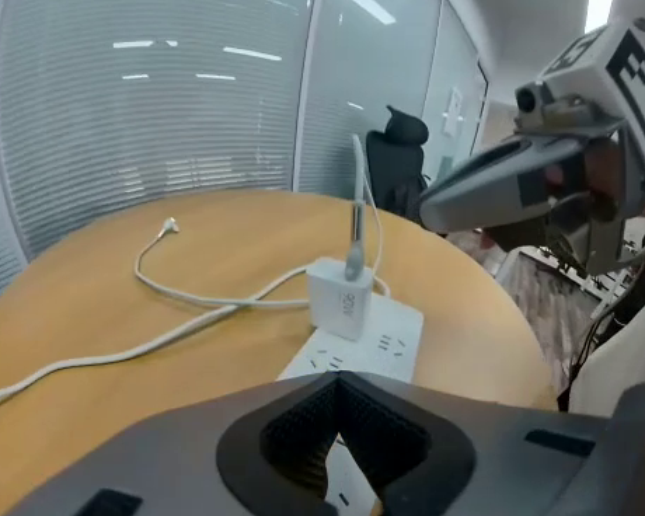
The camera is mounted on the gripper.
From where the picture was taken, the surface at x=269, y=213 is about 50 cm away.
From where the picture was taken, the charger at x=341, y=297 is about 15 cm away.
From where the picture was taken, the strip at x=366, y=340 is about 16 cm away.
